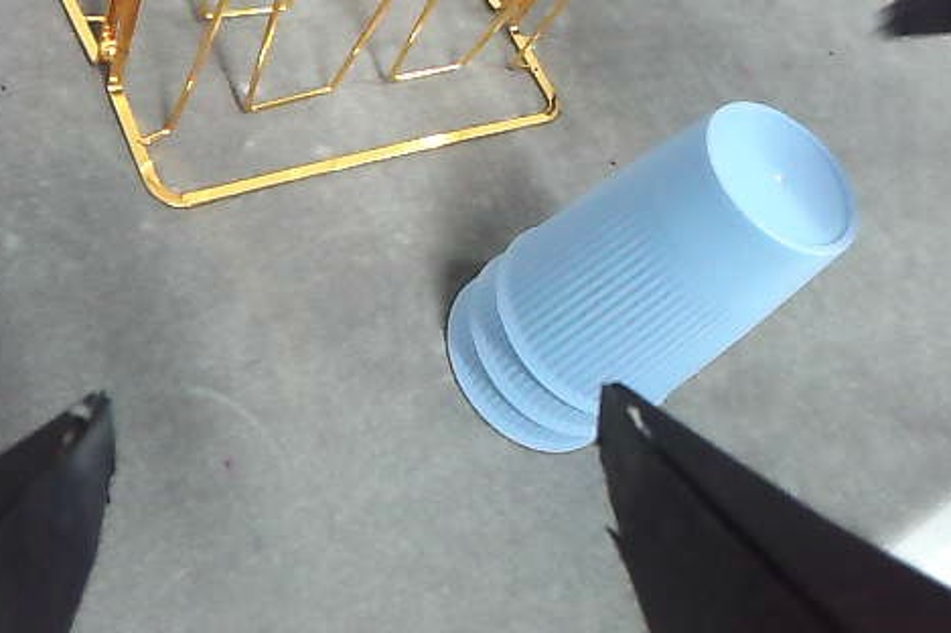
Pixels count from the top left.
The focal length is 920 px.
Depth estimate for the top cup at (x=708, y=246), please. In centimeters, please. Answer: 28.5 cm
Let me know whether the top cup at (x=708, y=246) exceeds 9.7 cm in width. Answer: no
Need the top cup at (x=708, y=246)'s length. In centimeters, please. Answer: 12.8 cm
